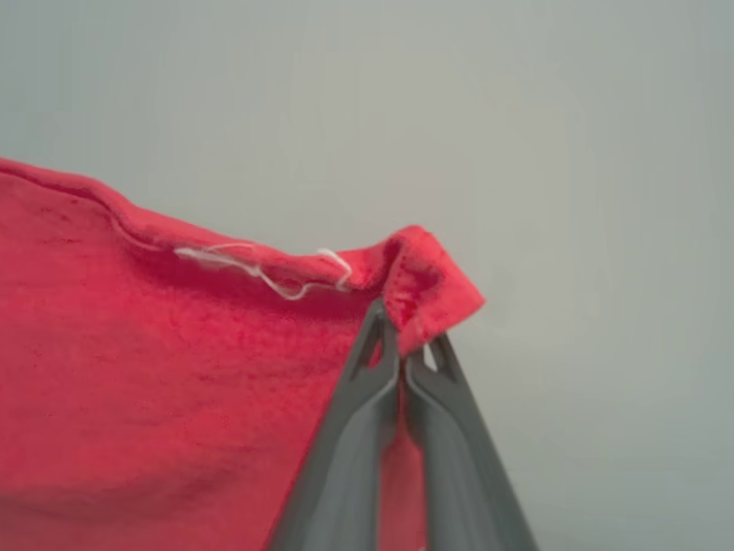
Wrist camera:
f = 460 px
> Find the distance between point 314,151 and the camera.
41.7 cm
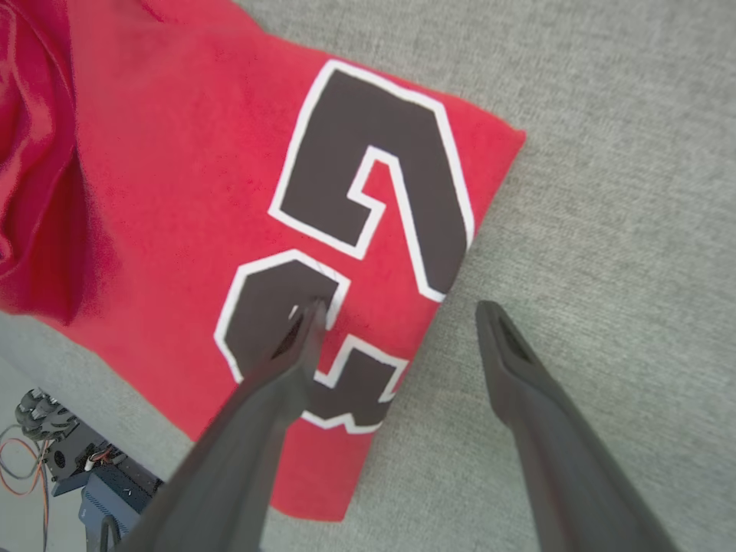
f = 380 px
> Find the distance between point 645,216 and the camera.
9.8 cm
